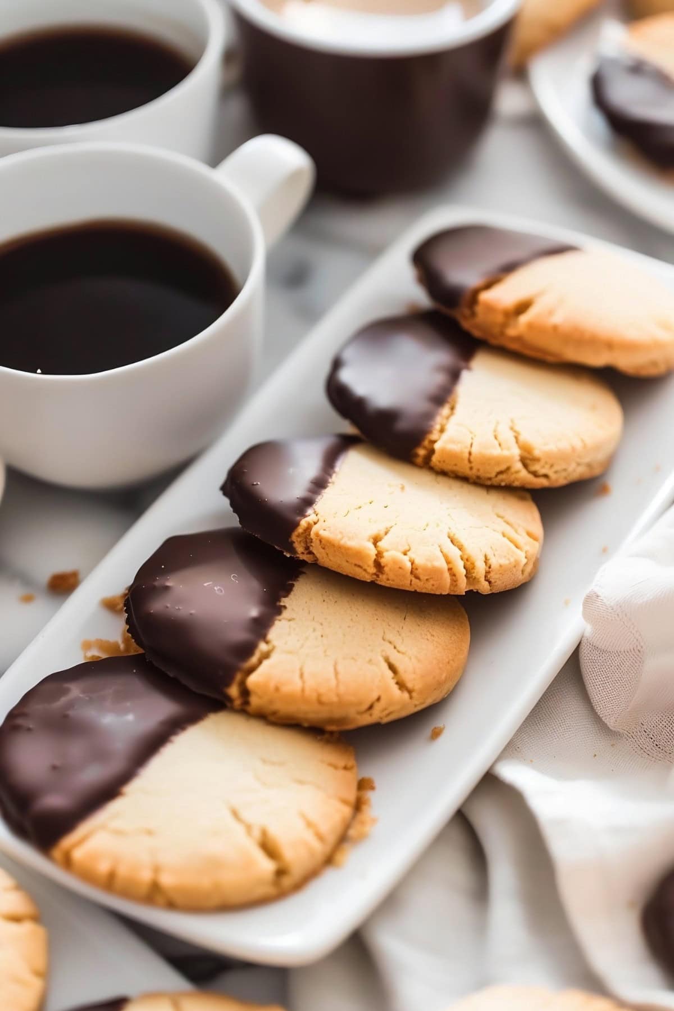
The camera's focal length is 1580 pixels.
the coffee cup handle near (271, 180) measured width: 2 cm
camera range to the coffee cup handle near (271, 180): 36 cm
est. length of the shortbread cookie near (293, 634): 6 cm
